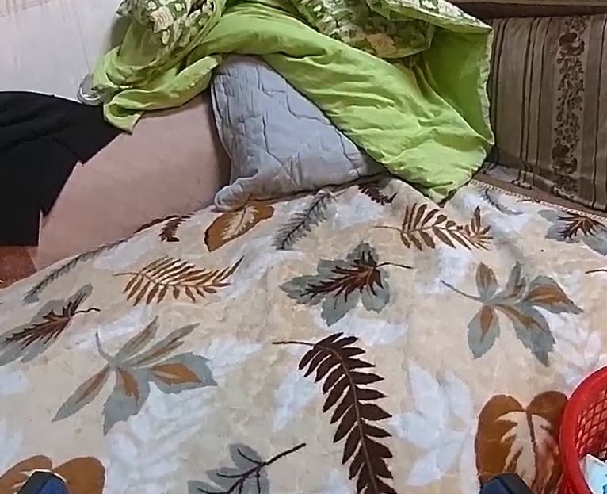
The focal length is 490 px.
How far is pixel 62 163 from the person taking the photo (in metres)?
0.78

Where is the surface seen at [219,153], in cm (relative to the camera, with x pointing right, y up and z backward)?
(-15.5, 18.0, -90.9)

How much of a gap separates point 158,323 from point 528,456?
0.38m

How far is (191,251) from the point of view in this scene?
0.67 meters

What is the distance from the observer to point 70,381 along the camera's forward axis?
16.57 inches

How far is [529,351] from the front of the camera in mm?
390

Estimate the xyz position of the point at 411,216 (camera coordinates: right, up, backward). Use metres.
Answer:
(0.149, 0.045, -0.668)

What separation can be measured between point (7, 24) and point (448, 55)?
927mm

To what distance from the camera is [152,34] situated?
82.4 cm

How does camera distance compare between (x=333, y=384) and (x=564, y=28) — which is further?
(x=564, y=28)

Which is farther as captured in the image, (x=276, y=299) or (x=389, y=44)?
(x=389, y=44)

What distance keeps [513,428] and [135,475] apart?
28.0 cm

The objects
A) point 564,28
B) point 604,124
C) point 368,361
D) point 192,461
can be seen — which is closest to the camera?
point 192,461

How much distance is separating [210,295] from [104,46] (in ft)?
2.55

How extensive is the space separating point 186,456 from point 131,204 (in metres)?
0.60

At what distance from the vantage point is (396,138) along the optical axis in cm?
82.9

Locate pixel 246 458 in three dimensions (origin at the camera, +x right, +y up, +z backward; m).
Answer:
(-0.039, -0.145, -0.311)

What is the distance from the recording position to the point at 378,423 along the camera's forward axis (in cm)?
33.3

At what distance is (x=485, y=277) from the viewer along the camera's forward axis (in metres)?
0.50

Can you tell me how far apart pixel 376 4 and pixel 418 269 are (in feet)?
1.82

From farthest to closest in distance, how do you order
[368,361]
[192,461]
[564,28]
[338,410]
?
[564,28] → [368,361] → [338,410] → [192,461]

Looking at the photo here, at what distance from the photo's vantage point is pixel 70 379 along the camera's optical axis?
0.43 meters
